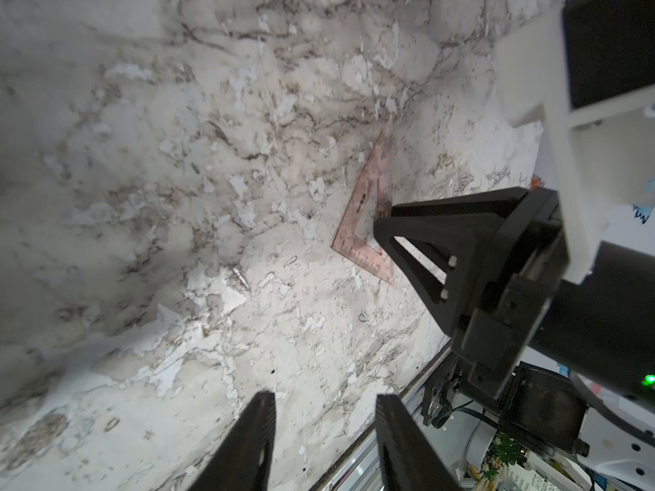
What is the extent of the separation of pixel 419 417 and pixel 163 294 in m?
0.367

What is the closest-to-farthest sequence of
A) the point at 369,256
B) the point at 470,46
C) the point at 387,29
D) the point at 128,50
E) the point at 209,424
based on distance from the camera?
the point at 128,50
the point at 209,424
the point at 387,29
the point at 369,256
the point at 470,46

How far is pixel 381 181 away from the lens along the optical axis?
0.193 m

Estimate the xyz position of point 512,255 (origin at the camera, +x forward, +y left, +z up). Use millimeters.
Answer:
(115, -77, -4)

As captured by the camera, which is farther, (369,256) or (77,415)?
(369,256)

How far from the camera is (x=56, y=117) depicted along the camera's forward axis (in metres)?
0.077

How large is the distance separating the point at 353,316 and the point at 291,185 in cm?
10.8

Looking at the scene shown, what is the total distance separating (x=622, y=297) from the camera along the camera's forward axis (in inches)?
4.09

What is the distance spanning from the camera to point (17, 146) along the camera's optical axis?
2.88 inches

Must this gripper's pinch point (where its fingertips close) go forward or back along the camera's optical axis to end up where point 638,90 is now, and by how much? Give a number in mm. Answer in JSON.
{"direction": "back", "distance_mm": 23}

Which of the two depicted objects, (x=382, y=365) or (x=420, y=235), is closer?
(x=420, y=235)

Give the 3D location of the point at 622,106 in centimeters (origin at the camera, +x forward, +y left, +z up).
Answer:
(7.3, -7.7, 3.4)

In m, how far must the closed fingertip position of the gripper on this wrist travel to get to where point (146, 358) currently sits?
0.073

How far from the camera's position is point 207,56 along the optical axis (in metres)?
0.101

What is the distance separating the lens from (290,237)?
0.479 ft

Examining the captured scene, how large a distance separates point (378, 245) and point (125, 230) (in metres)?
0.157

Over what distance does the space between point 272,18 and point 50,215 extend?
0.105 metres

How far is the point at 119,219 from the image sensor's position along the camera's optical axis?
0.303 feet

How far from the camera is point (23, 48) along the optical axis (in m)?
0.070

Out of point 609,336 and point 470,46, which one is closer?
point 609,336

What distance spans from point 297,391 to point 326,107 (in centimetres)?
16.1

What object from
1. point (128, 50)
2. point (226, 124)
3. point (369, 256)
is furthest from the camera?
point (369, 256)

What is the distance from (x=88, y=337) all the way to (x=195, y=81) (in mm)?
92

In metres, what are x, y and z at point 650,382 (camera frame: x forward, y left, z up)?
(0.096, -0.112, -0.044)

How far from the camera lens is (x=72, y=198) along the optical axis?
8.3 cm

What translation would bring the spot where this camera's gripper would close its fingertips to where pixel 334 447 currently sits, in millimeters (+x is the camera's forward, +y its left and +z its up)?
(133, -7, -106)

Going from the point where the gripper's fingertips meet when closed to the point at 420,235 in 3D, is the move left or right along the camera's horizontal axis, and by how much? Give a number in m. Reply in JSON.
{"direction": "right", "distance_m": 0.052}
